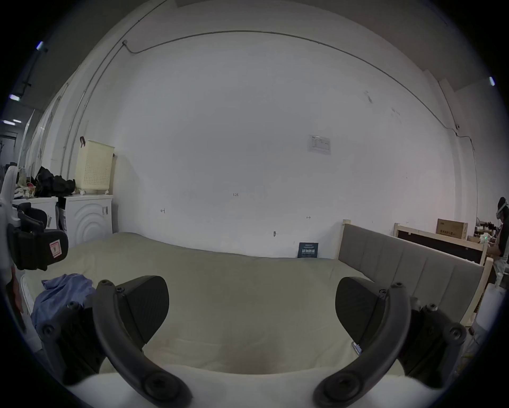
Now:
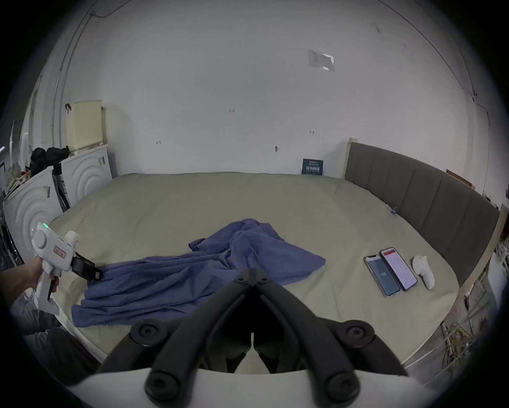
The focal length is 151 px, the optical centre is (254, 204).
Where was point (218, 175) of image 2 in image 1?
[219, 256]
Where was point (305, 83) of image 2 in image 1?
[304, 170]
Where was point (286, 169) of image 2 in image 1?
[283, 252]
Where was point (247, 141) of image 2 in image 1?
[248, 225]
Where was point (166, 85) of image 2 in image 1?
[177, 156]
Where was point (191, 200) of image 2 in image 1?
[195, 286]
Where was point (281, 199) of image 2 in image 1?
[280, 291]
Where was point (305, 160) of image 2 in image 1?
[301, 244]
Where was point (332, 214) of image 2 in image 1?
[326, 303]
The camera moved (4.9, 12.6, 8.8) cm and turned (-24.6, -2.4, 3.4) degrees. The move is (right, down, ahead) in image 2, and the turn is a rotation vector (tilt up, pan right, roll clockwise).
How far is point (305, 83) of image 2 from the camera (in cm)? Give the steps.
Same point in image 1: (304, 170)
Lens distortion: too large to triangulate
Depth by eye ≈ 84.8 cm
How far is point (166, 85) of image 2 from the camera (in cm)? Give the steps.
Same point in image 1: (177, 156)
Lens distortion: too large to triangulate
Depth by eye ≈ 82.0 cm
